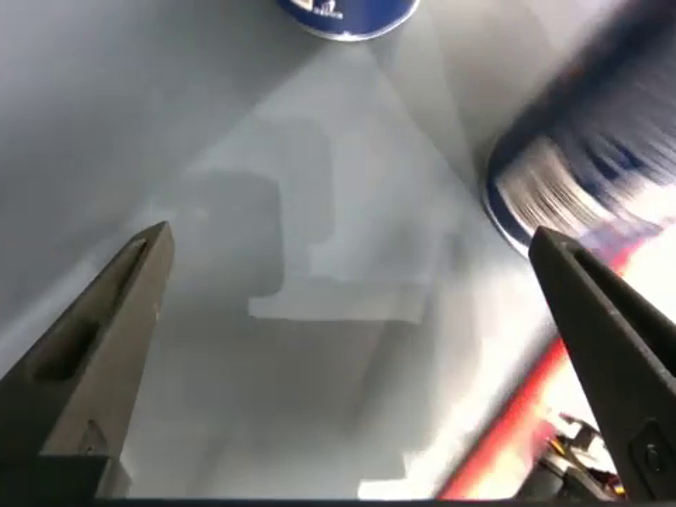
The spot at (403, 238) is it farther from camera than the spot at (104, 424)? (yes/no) Yes
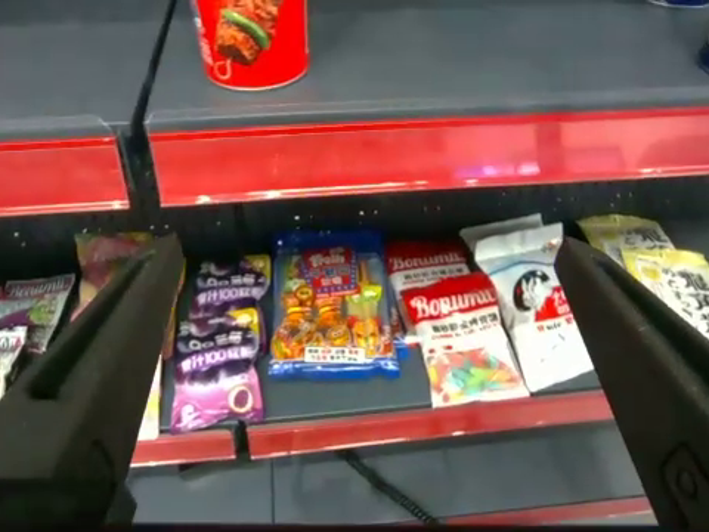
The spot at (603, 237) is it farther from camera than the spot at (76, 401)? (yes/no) Yes
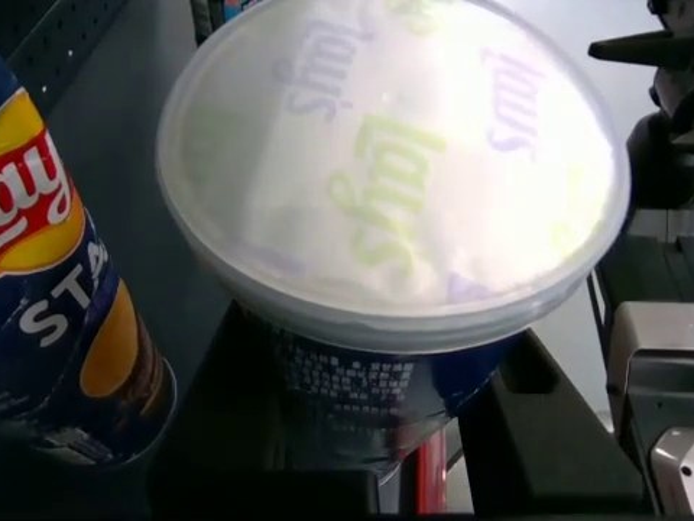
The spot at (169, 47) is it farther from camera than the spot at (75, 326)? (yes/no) Yes
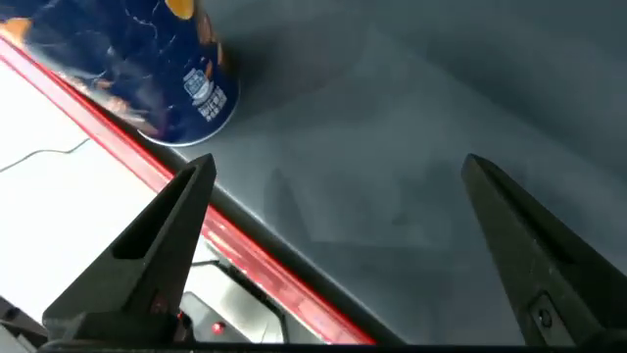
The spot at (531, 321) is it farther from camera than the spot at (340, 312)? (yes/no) No
